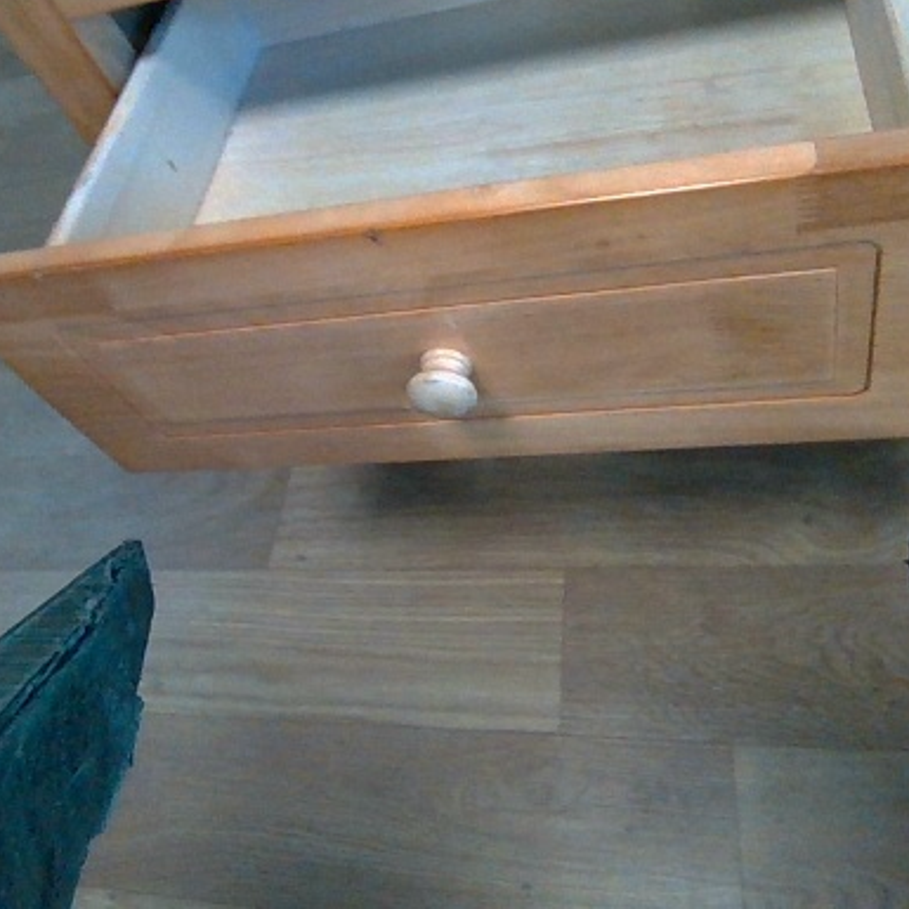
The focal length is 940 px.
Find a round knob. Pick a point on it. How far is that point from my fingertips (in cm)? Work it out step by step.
Where the fingertips would meet: pixel (515, 564), depth ≈ 10.0 cm
Round knob: pixel (442, 390), depth ≈ 32.5 cm
Forward = object depth − fingertip depth = 32.5 − 10.0 = 22.5 cm
Right of the fingertips ≈ -0.7 cm
Down from the fingertips ≈ -1.0 cm
Distance = √(forward² + right² + down²) = √(22.5² + (-0.7)² + (-1.0)²) = 22.5 cm
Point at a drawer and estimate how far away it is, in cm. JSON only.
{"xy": [357, 175], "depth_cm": 47.8}
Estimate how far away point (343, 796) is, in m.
0.595
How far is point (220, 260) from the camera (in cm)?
30.8
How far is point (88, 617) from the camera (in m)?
0.083
